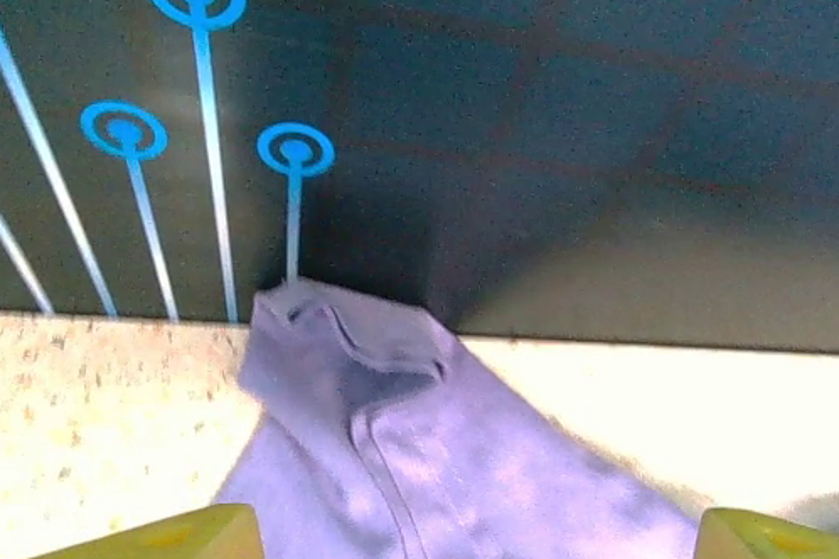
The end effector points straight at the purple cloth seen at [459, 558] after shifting 0.5 cm left and 8.6 cm down.
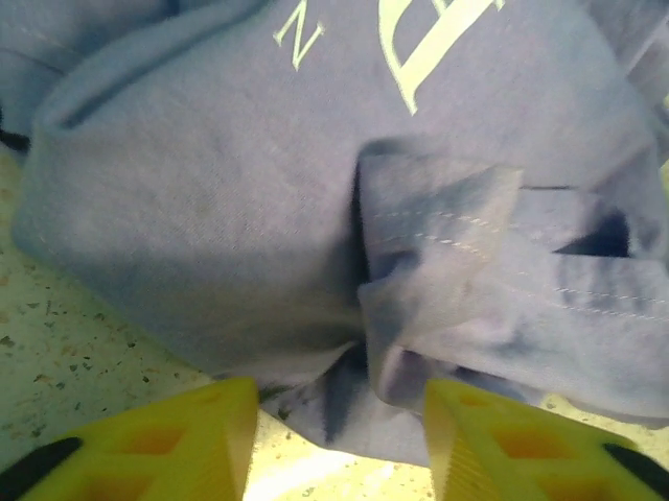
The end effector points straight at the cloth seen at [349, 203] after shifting 0.2 cm right and 3.7 cm up.
